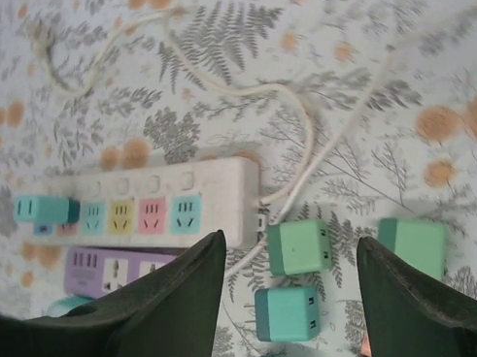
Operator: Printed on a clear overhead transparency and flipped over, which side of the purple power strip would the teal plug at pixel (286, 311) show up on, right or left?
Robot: left
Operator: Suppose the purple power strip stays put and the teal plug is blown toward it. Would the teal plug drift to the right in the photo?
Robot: no
